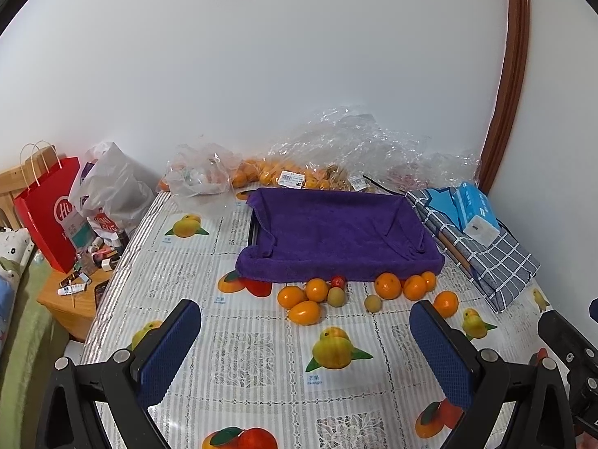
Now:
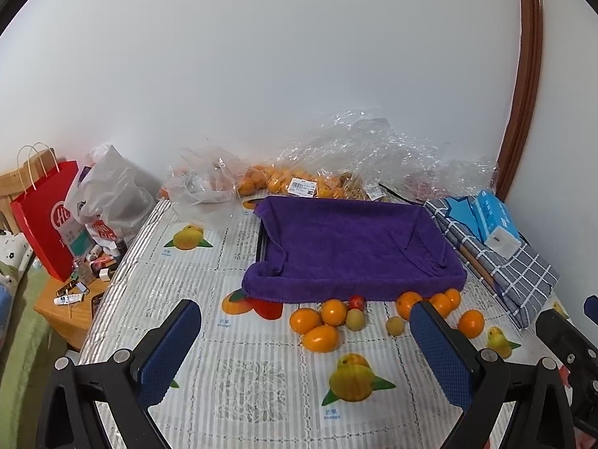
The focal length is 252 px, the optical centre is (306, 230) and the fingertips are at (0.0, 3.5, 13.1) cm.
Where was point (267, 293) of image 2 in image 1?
[258, 274]
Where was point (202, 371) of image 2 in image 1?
[200, 343]
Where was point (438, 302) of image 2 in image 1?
[413, 283]
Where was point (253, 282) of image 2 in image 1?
[245, 264]
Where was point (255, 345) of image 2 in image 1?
[247, 318]
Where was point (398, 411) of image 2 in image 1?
[375, 379]
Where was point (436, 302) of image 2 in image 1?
[411, 282]
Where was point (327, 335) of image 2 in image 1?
[310, 309]
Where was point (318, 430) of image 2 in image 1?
[302, 394]
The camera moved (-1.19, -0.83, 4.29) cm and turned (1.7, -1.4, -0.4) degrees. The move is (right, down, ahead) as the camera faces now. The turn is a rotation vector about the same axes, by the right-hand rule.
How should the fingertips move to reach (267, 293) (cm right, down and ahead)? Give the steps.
In image 1: (258, 274)
Lens distortion: too large to triangulate
Depth ~ 32.0 cm
Right of the camera ~ -5.0 cm
Down from the camera ~ 8.4 cm
From the fingertips = (right, down, depth) - fingertips = (-5.0, 8.4, 32.0) - (0.0, 3.5, 13.1) = (-5.0, 4.9, 18.9) cm
If I closed now, would that point be between the fingertips? no
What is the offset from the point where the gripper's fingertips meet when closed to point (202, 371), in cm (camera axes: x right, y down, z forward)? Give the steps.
In image 1: (200, 343)
Lens distortion: too large to triangulate
Depth ~ 23.5 cm
Right of the camera ~ -11.7 cm
Down from the camera ~ 16.1 cm
From the fingertips = (right, down, depth) - fingertips = (-11.7, 16.1, 23.5) - (0.0, 3.5, 13.1) = (-11.7, 12.6, 10.4) cm
If I closed now, would that point be between the fingertips? no
